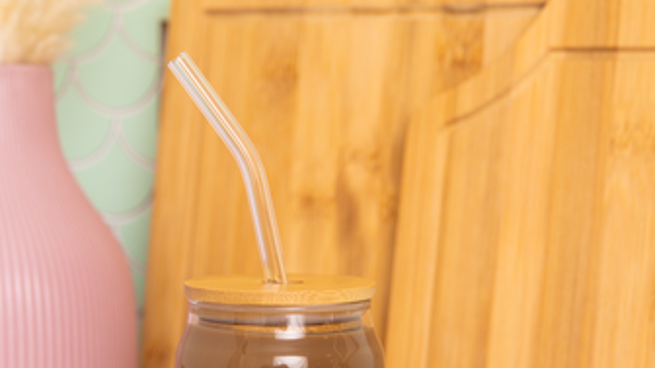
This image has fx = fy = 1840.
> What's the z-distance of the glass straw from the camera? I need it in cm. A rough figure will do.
approximately 66 centimetres
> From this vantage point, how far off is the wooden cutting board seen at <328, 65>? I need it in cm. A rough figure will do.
approximately 82 centimetres
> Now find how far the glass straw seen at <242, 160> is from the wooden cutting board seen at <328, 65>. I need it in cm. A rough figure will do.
approximately 18 centimetres
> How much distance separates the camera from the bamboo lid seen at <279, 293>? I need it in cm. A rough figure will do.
approximately 62 centimetres
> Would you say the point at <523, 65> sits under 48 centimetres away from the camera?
no
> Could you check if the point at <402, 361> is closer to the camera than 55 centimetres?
no
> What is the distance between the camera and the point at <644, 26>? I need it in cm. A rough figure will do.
approximately 76 centimetres
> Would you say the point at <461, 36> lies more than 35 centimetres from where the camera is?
yes
